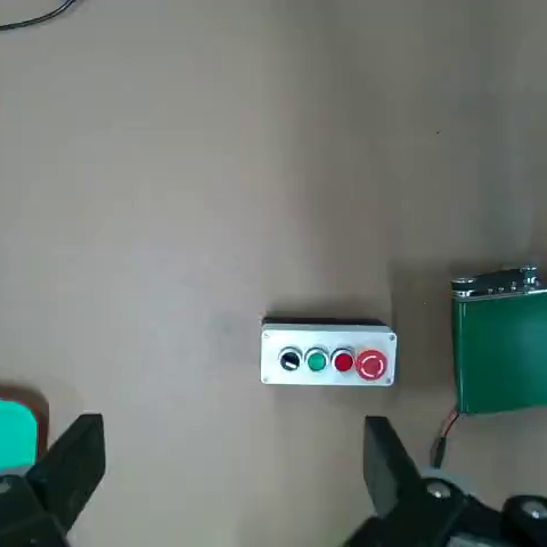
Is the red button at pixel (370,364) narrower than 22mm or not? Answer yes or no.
no

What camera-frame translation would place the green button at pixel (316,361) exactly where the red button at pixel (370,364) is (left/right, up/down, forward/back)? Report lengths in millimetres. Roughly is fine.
66mm right, then 1mm down, then 8mm back

